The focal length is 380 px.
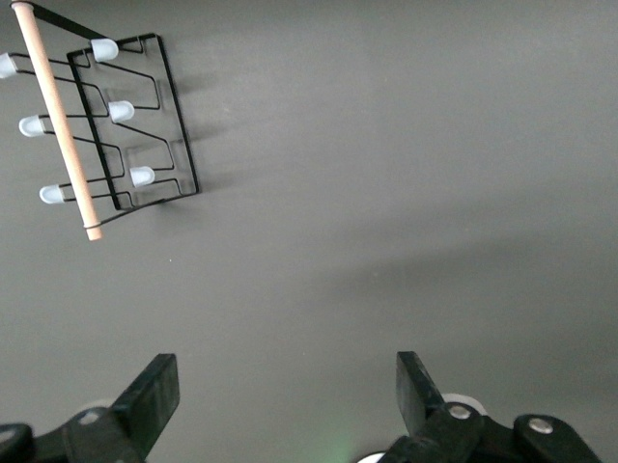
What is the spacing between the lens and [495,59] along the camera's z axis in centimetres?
52.4

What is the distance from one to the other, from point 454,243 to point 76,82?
0.614 meters

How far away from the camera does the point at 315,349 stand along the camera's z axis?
25.00 inches

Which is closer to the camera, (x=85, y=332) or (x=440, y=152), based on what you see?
(x=440, y=152)

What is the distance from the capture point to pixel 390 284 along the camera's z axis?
60.6 cm

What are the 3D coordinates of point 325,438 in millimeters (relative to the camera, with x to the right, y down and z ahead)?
(25, 369, 676)

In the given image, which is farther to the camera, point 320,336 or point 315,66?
point 320,336

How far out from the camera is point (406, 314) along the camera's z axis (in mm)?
618

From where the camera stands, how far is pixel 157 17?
0.518m

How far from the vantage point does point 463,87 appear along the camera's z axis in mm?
533

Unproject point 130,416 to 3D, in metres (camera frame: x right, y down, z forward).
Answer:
(-0.058, 0.058, 0.118)

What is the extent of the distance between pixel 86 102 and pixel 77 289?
299 millimetres

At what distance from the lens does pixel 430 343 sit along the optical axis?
629 millimetres

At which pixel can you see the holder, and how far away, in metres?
(121,110), 0.402 metres

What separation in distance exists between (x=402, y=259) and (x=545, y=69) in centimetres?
33.9

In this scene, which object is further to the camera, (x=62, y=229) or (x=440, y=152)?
(x=62, y=229)

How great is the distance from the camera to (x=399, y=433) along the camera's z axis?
671mm

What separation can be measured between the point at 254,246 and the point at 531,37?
0.500m
